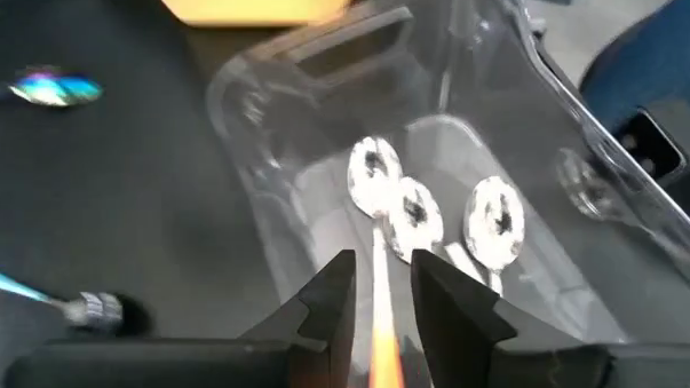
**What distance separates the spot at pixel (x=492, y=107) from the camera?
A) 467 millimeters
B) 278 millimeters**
B

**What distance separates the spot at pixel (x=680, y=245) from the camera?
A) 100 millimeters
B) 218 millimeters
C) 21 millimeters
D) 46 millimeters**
B

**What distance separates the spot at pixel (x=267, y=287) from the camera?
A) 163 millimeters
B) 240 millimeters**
B

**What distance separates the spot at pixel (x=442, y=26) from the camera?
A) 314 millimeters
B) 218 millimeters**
B

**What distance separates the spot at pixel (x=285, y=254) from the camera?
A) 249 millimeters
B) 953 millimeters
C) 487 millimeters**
A

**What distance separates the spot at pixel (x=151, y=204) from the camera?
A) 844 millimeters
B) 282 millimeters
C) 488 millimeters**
B

